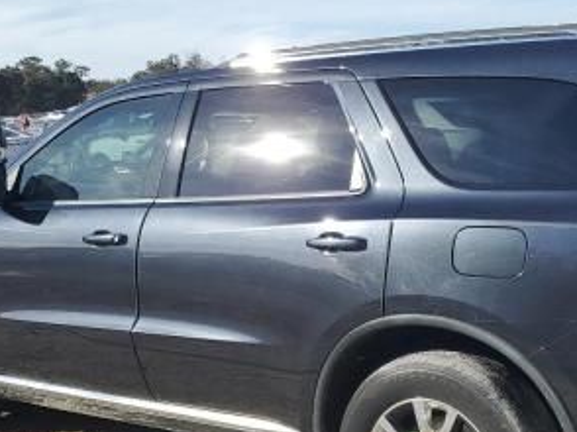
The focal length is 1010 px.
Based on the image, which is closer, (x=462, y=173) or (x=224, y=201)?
(x=462, y=173)

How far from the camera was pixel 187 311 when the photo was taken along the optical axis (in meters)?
3.93

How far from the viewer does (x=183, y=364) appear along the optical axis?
156 inches

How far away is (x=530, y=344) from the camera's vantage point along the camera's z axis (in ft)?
9.87

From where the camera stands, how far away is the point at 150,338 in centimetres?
406

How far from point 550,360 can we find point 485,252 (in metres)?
0.39

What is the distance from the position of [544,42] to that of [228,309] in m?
1.48

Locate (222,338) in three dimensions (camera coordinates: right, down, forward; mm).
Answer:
(-246, 462, 3809)

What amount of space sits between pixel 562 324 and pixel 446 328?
0.39m

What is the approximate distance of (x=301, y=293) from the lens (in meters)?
3.55

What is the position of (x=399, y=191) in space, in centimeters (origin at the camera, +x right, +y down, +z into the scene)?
(37, -8, 339)

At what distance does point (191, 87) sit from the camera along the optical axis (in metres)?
4.23

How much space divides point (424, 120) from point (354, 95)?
1.00 ft

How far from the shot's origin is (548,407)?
3.09 m

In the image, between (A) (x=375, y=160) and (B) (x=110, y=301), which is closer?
(A) (x=375, y=160)

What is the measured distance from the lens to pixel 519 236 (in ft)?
10.0

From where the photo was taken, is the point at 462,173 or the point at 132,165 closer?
the point at 462,173

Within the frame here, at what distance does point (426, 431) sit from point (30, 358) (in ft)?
6.93

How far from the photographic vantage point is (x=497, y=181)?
10.5 feet

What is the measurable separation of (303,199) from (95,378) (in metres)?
1.36

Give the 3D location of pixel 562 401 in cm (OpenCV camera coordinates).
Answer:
(83, 56, 299)
